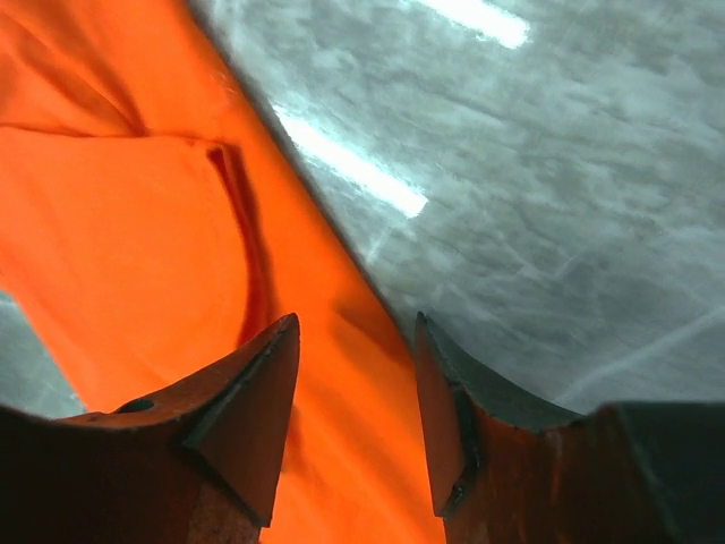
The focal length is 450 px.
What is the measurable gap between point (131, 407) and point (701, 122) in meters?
0.127

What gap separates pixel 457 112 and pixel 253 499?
0.105 metres

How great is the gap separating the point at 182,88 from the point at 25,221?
0.156 meters

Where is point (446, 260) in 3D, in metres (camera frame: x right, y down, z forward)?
(0.023, -0.003, 0.136)

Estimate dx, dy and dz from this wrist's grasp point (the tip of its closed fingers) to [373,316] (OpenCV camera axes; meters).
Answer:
(0.006, -0.002, 0.006)

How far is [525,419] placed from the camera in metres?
0.066

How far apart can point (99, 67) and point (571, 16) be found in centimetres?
16.5

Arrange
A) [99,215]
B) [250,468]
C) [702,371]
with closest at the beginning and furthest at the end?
[250,468]
[702,371]
[99,215]

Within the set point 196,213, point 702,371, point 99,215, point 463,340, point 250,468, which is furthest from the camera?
point 99,215

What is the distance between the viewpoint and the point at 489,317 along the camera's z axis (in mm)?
137

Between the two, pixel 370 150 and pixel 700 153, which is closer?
pixel 700 153

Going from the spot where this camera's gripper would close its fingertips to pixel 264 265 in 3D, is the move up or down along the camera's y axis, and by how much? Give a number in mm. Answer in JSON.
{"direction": "up", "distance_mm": 20}

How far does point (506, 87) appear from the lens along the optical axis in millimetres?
110

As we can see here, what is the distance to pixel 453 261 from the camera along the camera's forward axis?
0.135 metres

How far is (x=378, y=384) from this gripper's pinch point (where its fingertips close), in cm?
3.0

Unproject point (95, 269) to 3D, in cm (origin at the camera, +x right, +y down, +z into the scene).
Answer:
(-13.9, 0.0, 22.2)

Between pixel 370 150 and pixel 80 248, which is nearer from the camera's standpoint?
pixel 370 150

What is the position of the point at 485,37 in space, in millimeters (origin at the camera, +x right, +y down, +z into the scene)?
(28, -57, 108)

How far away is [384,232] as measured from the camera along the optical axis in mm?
143

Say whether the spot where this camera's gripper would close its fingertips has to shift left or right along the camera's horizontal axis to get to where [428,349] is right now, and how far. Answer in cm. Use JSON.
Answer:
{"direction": "right", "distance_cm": 2.0}

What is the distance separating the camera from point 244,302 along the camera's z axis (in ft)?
0.578

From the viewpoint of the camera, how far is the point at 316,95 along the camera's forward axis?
0.135 m

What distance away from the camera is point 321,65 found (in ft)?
0.428

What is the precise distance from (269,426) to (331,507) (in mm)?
125

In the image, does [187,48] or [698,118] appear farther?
[187,48]

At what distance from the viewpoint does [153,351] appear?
225 mm

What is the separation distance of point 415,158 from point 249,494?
9.5 centimetres
